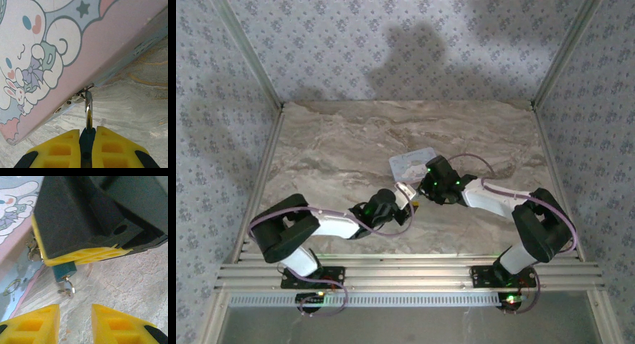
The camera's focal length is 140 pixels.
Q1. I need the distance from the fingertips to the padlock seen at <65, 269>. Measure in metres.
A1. 0.030

